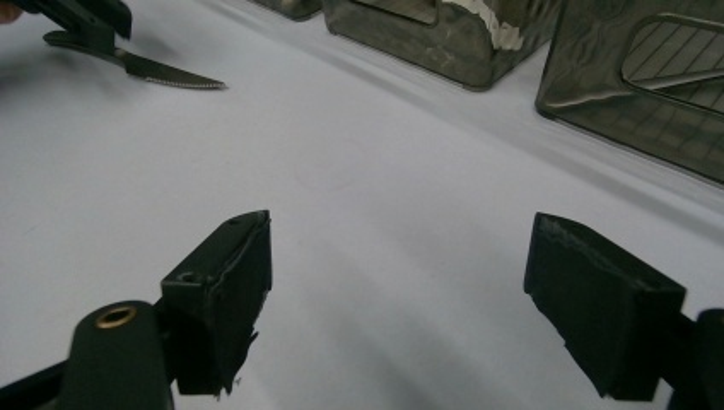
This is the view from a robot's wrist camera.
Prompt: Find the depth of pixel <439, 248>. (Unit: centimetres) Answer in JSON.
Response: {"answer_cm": 15.8}

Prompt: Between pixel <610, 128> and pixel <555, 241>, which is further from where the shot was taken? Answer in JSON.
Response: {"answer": "pixel <610, 128>"}

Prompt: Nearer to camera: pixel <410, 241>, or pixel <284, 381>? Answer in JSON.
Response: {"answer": "pixel <284, 381>"}

